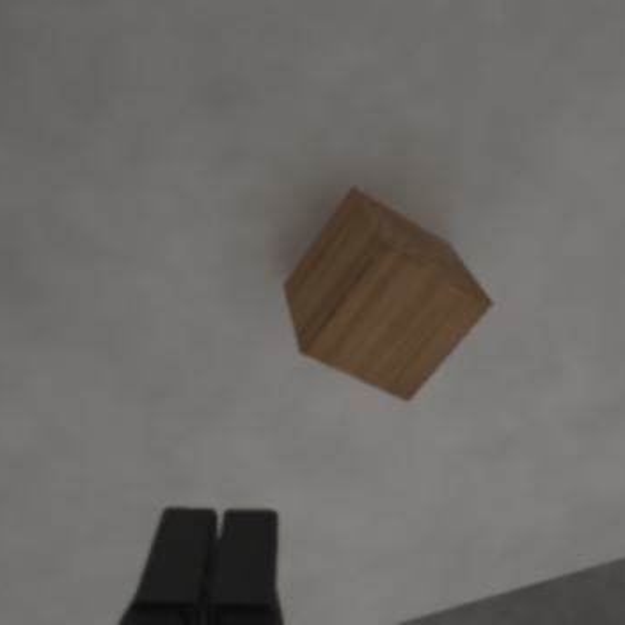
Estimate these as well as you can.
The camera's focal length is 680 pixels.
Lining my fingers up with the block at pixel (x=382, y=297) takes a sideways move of 1.3 inches right.
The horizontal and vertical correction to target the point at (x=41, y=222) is 2.2 inches left and 1.4 inches up.
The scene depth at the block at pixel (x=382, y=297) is 6.7 inches.
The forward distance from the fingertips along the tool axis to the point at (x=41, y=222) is 3.5 inches.
